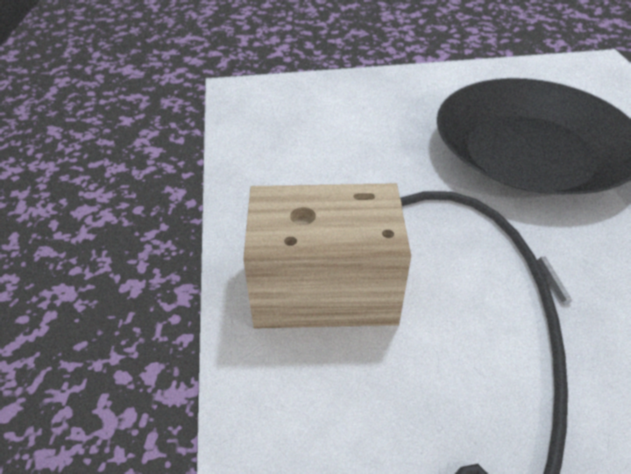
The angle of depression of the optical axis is 45 degrees.
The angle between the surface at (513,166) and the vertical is 90 degrees.
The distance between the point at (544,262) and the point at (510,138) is 5 inches.
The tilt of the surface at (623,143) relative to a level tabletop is 39 degrees.
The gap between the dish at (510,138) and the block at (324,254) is 3 inches.
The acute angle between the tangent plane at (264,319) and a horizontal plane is 90 degrees.
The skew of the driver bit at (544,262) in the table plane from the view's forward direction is 8 degrees.
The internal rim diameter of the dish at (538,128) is 5 inches.
